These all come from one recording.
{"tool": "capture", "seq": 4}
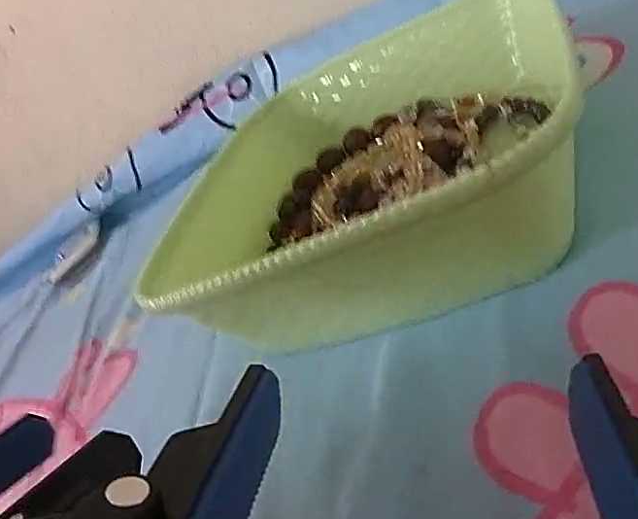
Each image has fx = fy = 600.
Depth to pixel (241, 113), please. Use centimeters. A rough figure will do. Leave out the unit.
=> 46
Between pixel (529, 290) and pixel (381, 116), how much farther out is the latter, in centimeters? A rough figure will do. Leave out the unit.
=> 13
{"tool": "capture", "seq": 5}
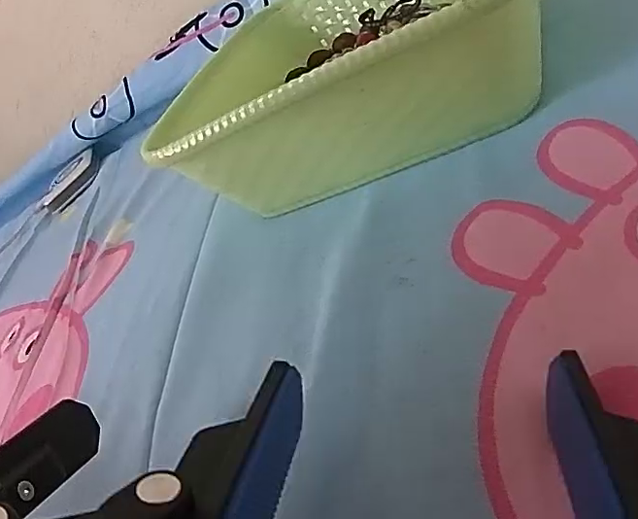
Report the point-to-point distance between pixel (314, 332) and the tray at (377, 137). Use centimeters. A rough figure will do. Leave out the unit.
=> 7
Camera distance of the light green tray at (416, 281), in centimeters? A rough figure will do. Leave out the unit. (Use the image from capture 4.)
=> 18
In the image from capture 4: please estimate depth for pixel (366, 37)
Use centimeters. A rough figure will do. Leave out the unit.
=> 41
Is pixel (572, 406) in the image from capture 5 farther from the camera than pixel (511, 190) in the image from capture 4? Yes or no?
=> No.
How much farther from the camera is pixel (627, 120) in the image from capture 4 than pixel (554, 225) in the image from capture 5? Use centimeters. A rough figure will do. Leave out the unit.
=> 5
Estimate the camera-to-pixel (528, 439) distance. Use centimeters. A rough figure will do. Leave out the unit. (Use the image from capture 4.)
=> 14
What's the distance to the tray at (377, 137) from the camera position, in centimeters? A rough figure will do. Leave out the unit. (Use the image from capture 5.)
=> 20
